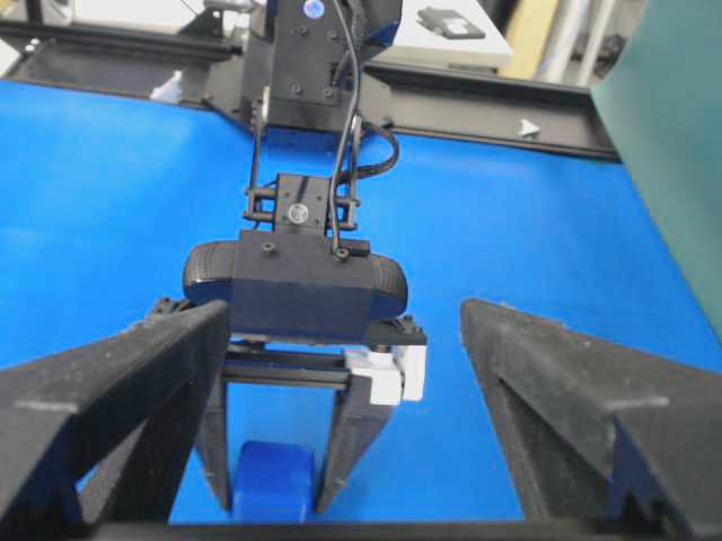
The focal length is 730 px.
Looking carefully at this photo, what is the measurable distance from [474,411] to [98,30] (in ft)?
2.161

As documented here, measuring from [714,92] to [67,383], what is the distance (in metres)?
0.709

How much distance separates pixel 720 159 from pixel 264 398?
17.89 inches

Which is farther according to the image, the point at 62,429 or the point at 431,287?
the point at 431,287

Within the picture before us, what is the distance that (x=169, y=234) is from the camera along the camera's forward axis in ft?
1.941

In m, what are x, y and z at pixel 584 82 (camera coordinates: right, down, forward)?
(0.781, -0.676, 2.500)

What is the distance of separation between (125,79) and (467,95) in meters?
0.401

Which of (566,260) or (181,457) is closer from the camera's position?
(181,457)

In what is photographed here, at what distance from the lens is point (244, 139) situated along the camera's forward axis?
726 mm

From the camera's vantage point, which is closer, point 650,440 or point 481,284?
point 650,440

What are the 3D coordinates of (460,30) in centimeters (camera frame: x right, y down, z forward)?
(16.9, -40.3, 118.0)

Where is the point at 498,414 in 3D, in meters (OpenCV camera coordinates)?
(0.026, 0.025, 0.135)

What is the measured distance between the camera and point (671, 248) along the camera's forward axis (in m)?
0.677

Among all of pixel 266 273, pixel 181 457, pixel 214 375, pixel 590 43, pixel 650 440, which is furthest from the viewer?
pixel 590 43

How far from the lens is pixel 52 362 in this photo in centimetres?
10.7

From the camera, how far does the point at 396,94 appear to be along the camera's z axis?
2.853ft

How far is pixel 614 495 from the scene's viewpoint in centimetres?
8.8

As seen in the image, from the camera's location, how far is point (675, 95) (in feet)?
2.432

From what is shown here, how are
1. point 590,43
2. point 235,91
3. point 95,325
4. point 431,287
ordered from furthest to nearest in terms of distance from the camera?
point 590,43, point 235,91, point 431,287, point 95,325

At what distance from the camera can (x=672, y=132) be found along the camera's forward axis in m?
0.729

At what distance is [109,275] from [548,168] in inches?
18.41

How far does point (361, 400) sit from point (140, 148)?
444 mm

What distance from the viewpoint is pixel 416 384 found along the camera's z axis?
12.98 inches
